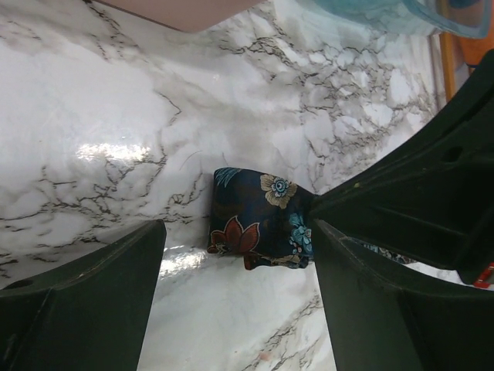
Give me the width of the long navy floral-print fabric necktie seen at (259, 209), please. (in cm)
5.3 centimetres
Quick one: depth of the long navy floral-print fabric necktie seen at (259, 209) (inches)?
6.3 inches
